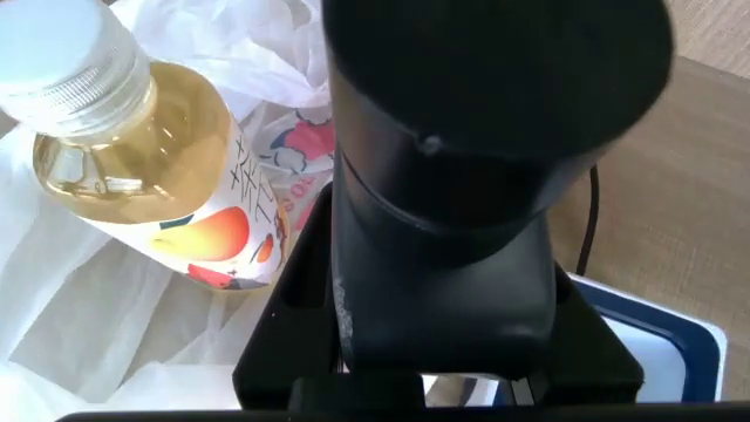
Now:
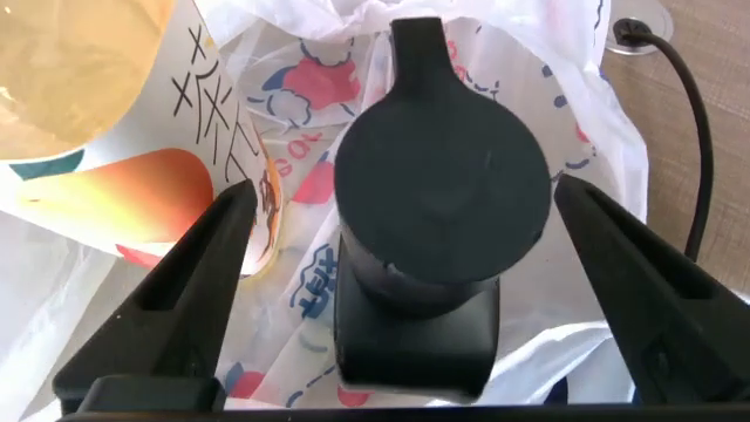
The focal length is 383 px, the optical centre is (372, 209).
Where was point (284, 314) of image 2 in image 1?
hidden
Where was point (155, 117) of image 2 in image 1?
[224, 192]
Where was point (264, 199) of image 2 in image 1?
[277, 230]
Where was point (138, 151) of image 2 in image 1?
[217, 210]
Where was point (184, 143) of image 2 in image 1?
[236, 202]
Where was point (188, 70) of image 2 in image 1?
[236, 163]
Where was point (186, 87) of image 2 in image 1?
[236, 172]
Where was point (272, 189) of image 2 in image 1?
[282, 222]
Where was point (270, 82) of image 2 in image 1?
[275, 142]
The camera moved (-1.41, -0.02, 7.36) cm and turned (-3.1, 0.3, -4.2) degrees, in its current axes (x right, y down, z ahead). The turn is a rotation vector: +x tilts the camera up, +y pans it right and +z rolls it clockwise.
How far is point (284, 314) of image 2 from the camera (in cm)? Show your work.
In image 1: hidden, so can't triangulate
Depth ≈ 16.5 cm
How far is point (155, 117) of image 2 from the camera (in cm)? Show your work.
In image 1: (224, 192)
Lens distortion: small
With the camera's turn undone = (224, 192) rotated by (3.1, -0.3, 4.2) degrees = (223, 160)
Parallax in x = 223 − 155 = 68 px
Pixels from centre = 223 − 372 = -149 px
Depth = (focal length × move right − pixels from centre × move ahead) ÷ parallax = (383 × (-1.41) − (-149) × 7.36) ÷ 68 = (-540.03 − (-1096.64)) ÷ 68 = 556.61 ÷ 68 = 8.2 cm
